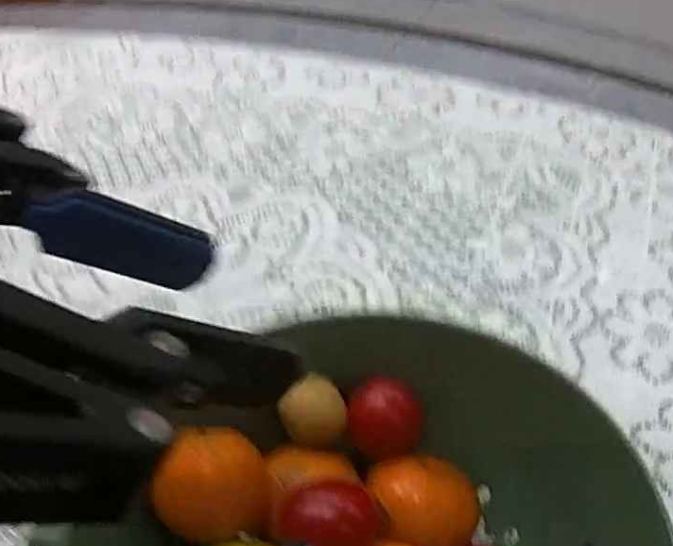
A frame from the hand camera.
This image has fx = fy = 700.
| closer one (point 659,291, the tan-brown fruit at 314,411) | The tan-brown fruit at 314,411 |
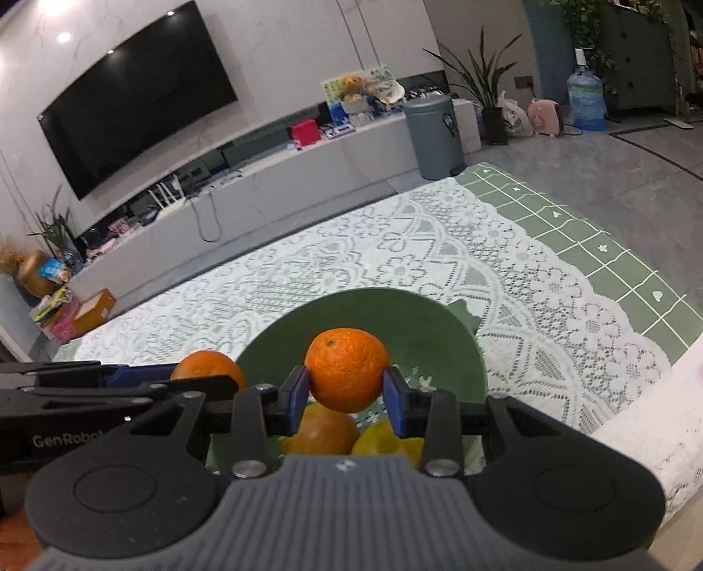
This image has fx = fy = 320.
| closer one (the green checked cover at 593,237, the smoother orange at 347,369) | The smoother orange |
